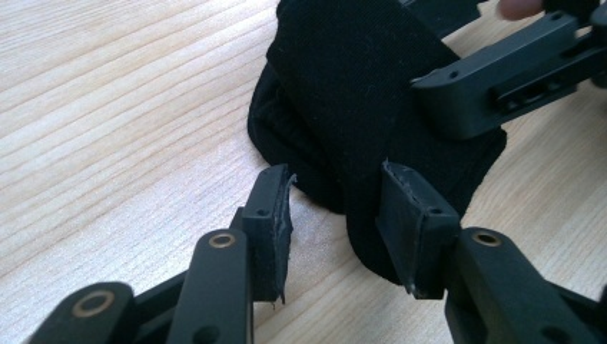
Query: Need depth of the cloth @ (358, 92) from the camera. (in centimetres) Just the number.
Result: 9.5
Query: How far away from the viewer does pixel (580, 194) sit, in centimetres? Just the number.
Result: 13.9
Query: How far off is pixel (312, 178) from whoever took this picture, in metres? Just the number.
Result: 0.110
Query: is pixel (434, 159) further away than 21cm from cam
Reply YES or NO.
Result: NO
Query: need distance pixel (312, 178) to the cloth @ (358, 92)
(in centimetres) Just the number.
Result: 3.4
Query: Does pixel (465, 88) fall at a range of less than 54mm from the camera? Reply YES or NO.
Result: NO
